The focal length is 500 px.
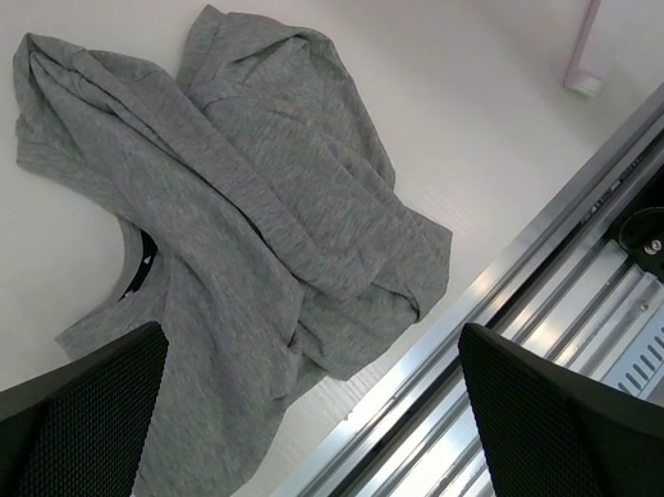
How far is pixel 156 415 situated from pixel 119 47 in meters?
0.295

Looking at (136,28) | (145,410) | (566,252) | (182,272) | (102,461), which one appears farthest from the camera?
(566,252)

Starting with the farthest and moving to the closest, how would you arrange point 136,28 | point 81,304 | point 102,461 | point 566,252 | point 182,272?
point 566,252 → point 136,28 → point 81,304 → point 182,272 → point 102,461

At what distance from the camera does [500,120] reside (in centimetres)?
45.6

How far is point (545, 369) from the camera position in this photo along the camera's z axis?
0.104 meters

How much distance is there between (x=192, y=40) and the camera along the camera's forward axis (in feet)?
1.317

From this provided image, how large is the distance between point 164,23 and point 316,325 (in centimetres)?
28.0

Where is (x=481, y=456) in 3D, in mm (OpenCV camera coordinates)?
(116, 161, 379)

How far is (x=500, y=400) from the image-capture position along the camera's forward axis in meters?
0.116

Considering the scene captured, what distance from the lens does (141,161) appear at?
0.325 m

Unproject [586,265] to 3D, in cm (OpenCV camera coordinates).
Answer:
(22.2, 1.5, 43.8)

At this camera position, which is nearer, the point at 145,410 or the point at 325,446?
the point at 145,410

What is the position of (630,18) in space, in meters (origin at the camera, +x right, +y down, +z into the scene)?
(0.298, -0.230, 0.513)

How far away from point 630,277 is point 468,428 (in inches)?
7.96

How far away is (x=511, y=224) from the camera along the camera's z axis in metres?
0.434

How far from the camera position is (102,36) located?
40.2 cm

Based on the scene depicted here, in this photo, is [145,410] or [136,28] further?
[136,28]

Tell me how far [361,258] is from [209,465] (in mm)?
160

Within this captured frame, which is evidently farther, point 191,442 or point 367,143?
point 367,143

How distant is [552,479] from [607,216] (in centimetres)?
42.3

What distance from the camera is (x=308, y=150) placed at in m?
0.348

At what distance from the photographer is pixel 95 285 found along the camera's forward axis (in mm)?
356

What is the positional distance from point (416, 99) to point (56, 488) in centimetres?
41.7
